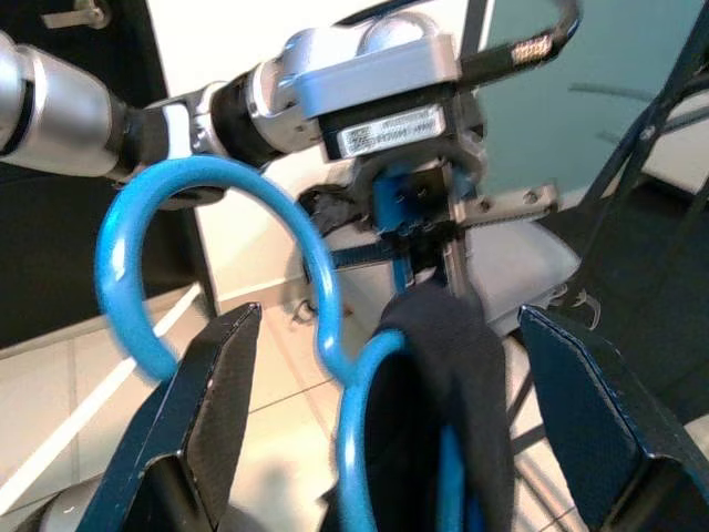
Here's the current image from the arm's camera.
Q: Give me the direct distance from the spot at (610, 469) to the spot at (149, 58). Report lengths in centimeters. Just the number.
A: 102.9
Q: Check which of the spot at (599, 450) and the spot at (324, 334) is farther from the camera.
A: spot at (324, 334)
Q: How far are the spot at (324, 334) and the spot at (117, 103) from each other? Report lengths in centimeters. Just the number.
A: 27.2
